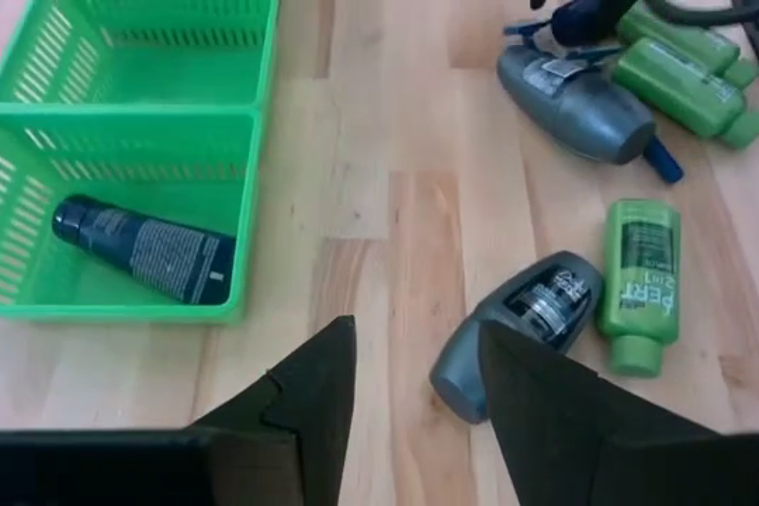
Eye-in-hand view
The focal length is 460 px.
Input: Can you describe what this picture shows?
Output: A black gripper is over a wooden table with green and grey bottles on the right and a green plastic basket holding a dark tube on the left.
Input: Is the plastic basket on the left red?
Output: No, it's green.
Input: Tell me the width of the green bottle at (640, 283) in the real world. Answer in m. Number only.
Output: 0.036
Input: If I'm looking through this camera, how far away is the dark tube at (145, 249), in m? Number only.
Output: 0.234
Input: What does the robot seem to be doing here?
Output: It seems to be sorting toiletries into a basket.
